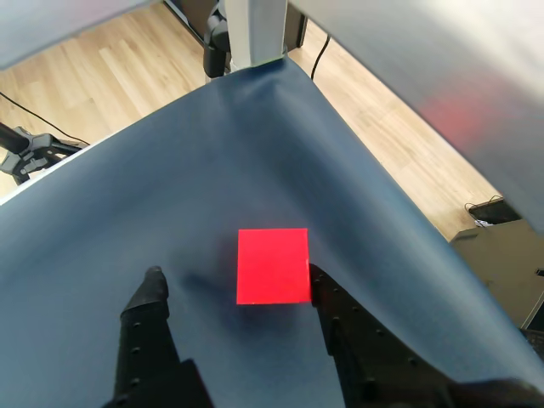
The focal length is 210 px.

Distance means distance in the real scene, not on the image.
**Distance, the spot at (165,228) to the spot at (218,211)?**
The distance is about 38 millimetres.

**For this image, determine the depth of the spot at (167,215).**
I'd estimate 146 millimetres.

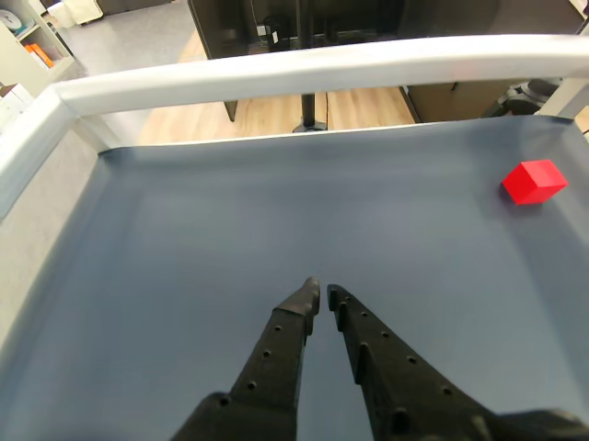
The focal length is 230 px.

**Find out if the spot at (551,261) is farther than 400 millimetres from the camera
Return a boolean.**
False

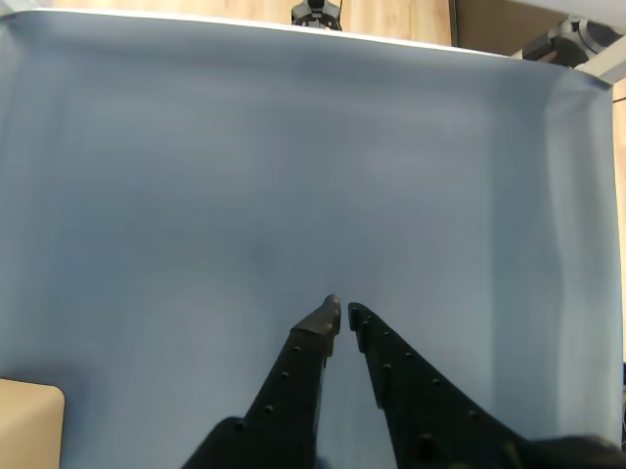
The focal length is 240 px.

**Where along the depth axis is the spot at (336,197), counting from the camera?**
Depth: 162 millimetres.

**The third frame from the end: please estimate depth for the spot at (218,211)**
The camera is 149 millimetres from the spot at (218,211).

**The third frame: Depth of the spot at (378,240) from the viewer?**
Looks like 160 millimetres.

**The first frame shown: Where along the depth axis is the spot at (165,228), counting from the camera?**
Its depth is about 144 millimetres.

